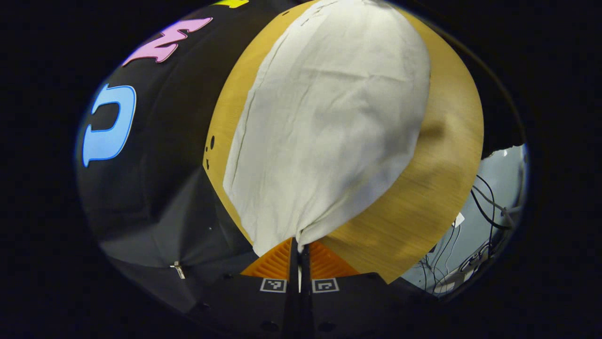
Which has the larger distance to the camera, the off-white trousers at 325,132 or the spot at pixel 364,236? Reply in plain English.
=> From the camera's viewpoint, the farther of the off-white trousers at 325,132 and the spot at pixel 364,236 is the off-white trousers at 325,132.
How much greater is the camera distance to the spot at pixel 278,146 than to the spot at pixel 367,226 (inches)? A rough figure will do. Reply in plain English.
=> Along the optical axis, the spot at pixel 278,146 is offset behind the spot at pixel 367,226 by 3 inches.
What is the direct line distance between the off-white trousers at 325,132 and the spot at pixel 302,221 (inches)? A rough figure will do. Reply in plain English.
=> The 3D distance between the off-white trousers at 325,132 and the spot at pixel 302,221 comes to 4 inches.
